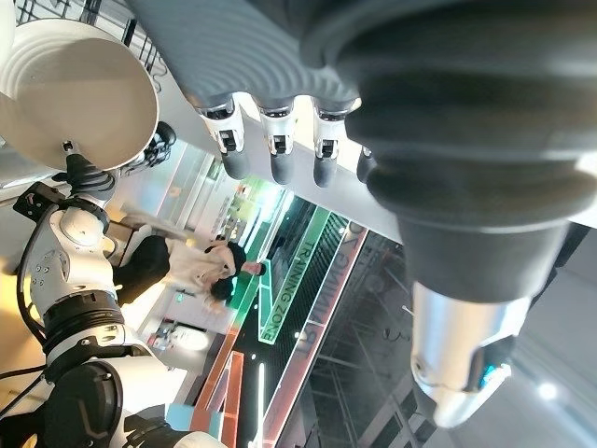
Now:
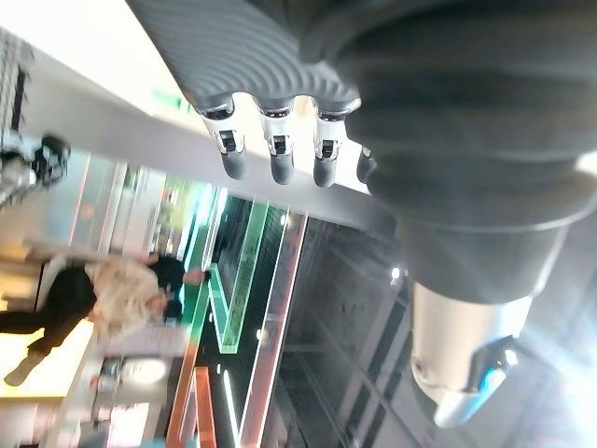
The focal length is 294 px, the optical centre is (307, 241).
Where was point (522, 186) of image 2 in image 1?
on the gripper
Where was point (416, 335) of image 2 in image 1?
on the gripper
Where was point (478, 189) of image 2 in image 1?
on the gripper
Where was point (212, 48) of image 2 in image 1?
on the gripper
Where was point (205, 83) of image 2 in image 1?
on the gripper
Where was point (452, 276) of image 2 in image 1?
on the gripper
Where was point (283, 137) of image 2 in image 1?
on the gripper
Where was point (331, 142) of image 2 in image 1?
on the gripper
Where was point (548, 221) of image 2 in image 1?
on the gripper
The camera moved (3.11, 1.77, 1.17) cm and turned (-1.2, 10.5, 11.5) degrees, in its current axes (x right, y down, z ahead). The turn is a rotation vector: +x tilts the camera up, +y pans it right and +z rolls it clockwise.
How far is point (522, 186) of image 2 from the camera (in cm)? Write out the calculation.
In image 1: it moves with the camera, so can't triangulate
Estimated depth ≈ 5.9 cm
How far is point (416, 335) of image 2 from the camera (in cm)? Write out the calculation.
In image 1: it moves with the camera, so can't triangulate
Estimated depth ≈ 10.3 cm
